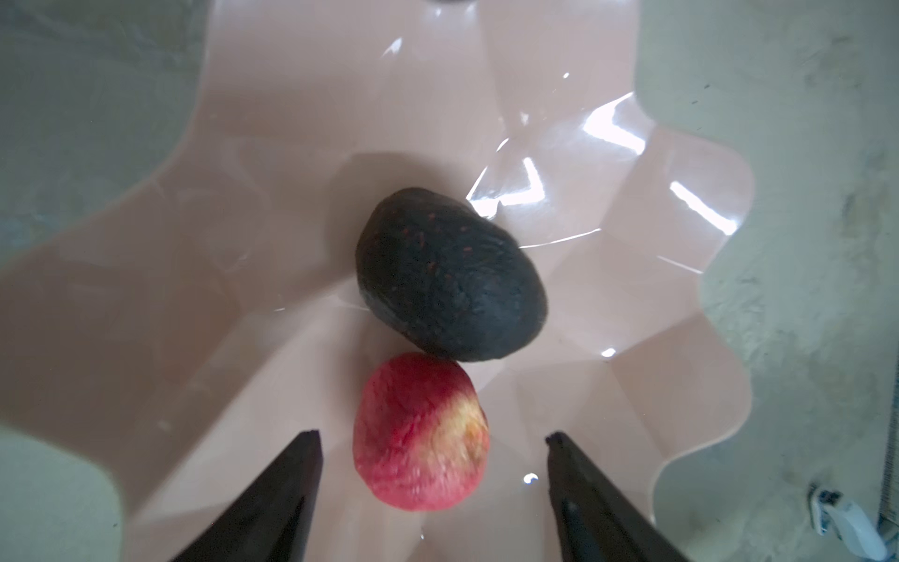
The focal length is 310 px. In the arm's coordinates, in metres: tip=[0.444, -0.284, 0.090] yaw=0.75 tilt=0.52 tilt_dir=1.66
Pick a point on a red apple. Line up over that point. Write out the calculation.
Red apple: at (419, 430)
Where the gripper would land: (416, 426)
Gap right in the picture ≈ 0.001 m
Gap up in the picture ≈ -0.002 m
Picture right, in the arm's axes = (cos(yaw), sin(yaw)) = (cos(0.75), sin(0.75)) = (0.732, 0.682)
Picture up, in the arm's axes = (-sin(yaw), cos(yaw)) = (-0.682, 0.732)
Move = gap right × picture right + gap up × picture up = 0.001 × (0.732, 0.682) + (-0.002) × (-0.682, 0.732) = (0.002, -0.001) m
Target = tip + move = (0.444, -0.284) + (0.002, -0.001) = (0.446, -0.285) m
Distance to move = √(0.002² + (-0.001)²) = 0.002 m
Lined up already (within 0.02 m)? 0.002 < 0.02, so yes
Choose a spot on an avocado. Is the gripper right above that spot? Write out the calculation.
Avocado: at (451, 285)
Where the gripper would land: (416, 426)
Gap right in the picture ≈ 0.011 m
Gap up in the picture ≈ 0.046 m
Picture right, in the arm's axes = (cos(yaw), sin(yaw)) = (cos(0.75), sin(0.75)) = (0.732, 0.682)
Picture up, in the arm's axes = (-sin(yaw), cos(yaw)) = (-0.682, 0.732)
Move = gap right × picture right + gap up × picture up = 0.011 × (0.732, 0.682) + 0.046 × (-0.682, 0.732) = (-0.023, 0.041) m
Target = tip + move = (0.444, -0.284) + (-0.023, 0.041) = (0.421, -0.243) m
Distance to move = √((-0.023)² + 0.041²) = 0.047 m
Lined up (within 0.02 m)? 0.047 ≥ 0.02, so no
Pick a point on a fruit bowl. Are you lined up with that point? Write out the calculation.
Fruit bowl: at (507, 129)
Where the gripper would land: (416, 426)
Gap right in the picture ≈ 0.048 m
Gap up in the picture ≈ 0.104 m
Picture right, in the arm's axes = (cos(yaw), sin(yaw)) = (cos(0.75), sin(0.75)) = (0.732, 0.682)
Picture up, in the arm's axes = (-sin(yaw), cos(yaw)) = (-0.682, 0.732)
Move = gap right × picture right + gap up × picture up = 0.048 × (0.732, 0.682) + 0.104 × (-0.682, 0.732) = (-0.036, 0.109) m
Target = tip + move = (0.444, -0.284) + (-0.036, 0.109) = (0.408, -0.175) m
Distance to move = √((-0.036)² + 0.109²) = 0.115 m
Lined up (within 0.02 m)? 0.115 ≥ 0.02, so no
